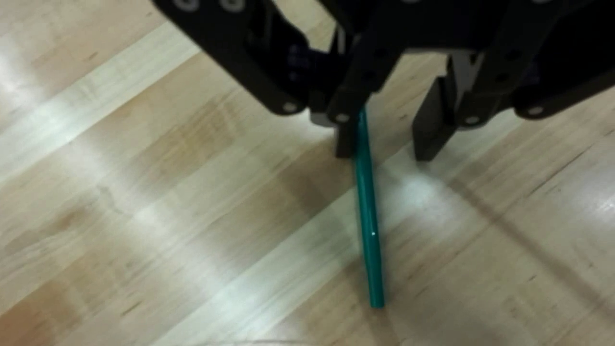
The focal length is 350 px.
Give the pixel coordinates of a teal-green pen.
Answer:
(369, 216)

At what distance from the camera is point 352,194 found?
0.16 m
